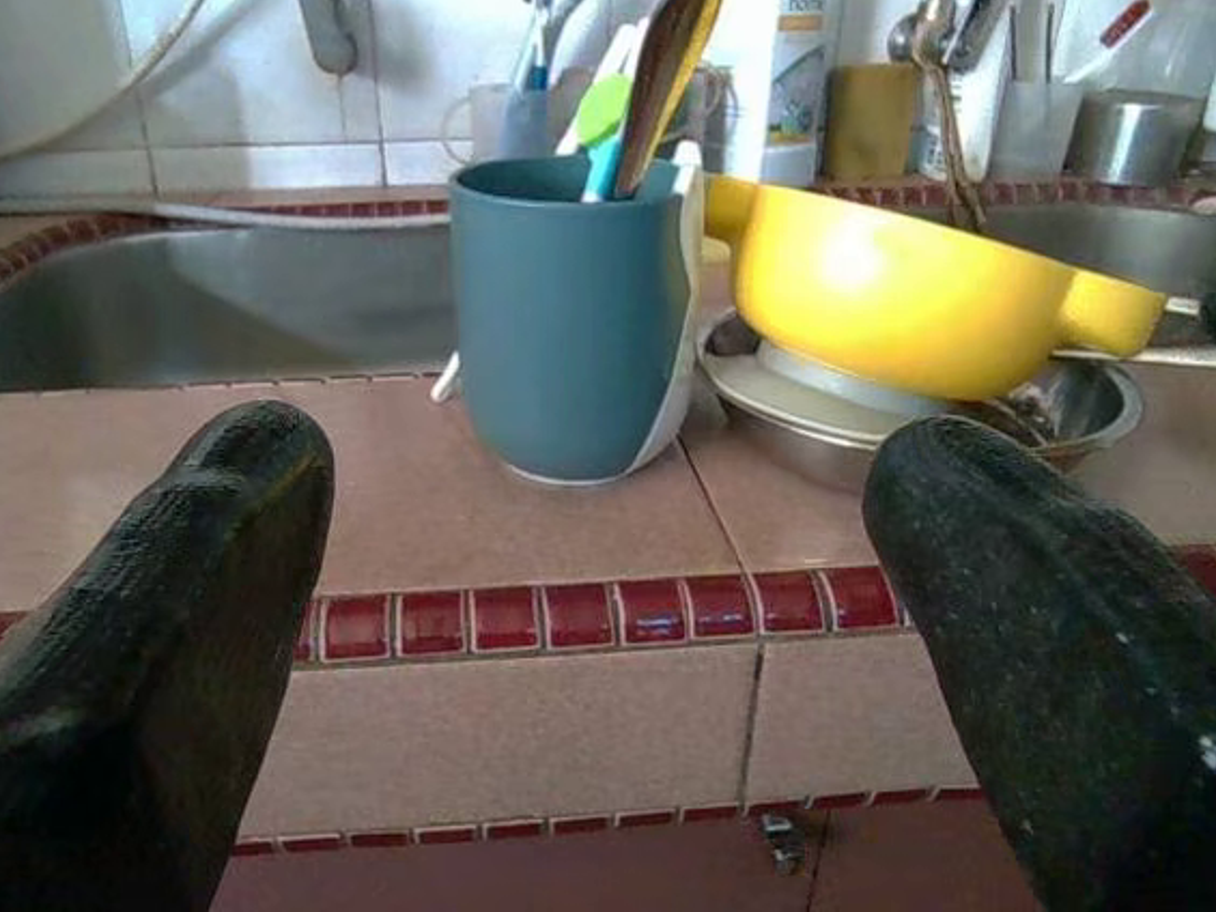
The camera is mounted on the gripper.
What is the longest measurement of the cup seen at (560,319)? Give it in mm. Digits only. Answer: 120
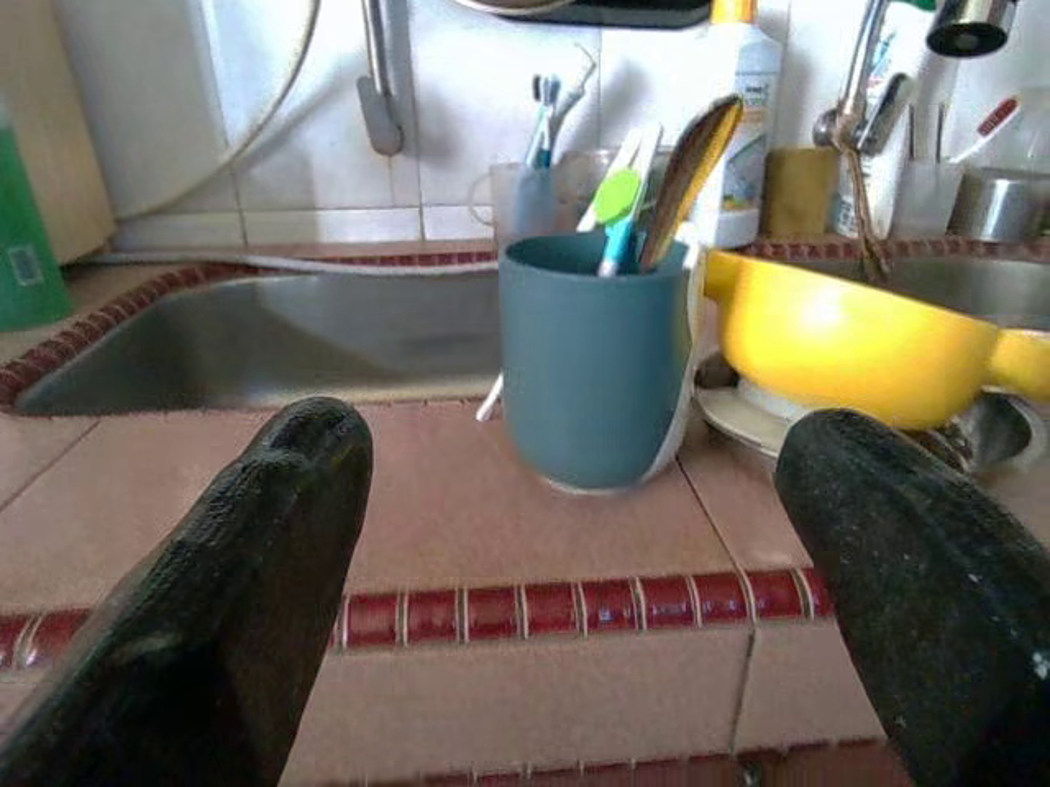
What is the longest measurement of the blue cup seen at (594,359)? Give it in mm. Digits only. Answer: 116
